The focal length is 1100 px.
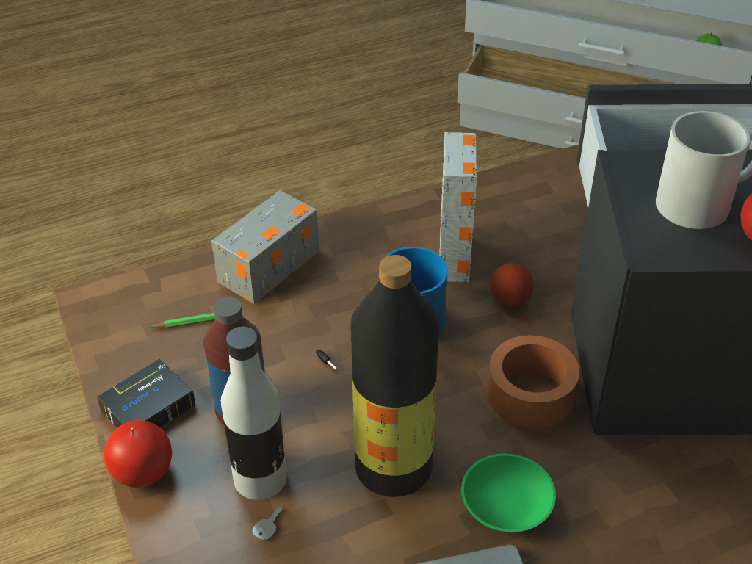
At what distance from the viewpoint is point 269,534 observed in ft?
3.870

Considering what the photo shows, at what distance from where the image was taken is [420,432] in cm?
115.4

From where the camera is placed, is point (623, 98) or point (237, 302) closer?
point (237, 302)

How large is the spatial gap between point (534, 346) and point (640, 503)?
0.735ft

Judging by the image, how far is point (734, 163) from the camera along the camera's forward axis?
1089mm

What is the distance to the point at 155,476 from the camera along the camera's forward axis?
1202 mm

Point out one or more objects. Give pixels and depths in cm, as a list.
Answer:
- bottle [394, 382]: 108.4 cm
- box [458, 203]: 137.1 cm

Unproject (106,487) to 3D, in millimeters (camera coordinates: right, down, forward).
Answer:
(-546, 415, 2216)

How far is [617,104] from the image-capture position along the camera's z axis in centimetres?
135.8

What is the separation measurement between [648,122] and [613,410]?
0.372 meters

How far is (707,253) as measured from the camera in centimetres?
111.5

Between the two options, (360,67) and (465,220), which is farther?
(360,67)

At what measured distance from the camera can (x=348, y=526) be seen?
3.906 ft

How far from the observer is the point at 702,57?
2669 mm

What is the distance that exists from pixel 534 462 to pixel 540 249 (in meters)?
0.383

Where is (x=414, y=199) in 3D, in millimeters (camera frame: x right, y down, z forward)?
(56, -120, 1591)

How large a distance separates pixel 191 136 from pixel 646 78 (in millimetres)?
1258

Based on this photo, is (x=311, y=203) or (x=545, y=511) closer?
(x=545, y=511)
